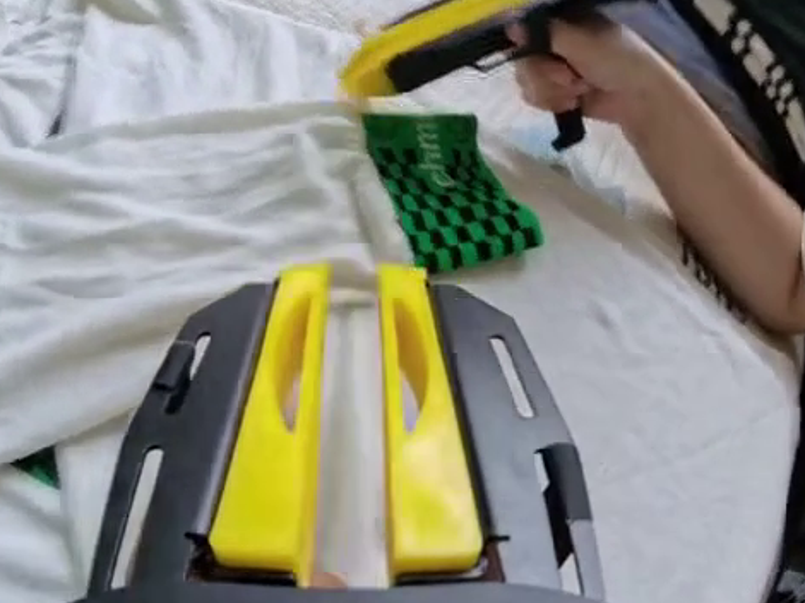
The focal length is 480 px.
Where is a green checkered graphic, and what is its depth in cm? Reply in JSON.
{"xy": [435, 172], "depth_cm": 37.8}
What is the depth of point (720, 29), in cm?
53.4
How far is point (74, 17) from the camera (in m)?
0.516
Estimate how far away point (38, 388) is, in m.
0.237
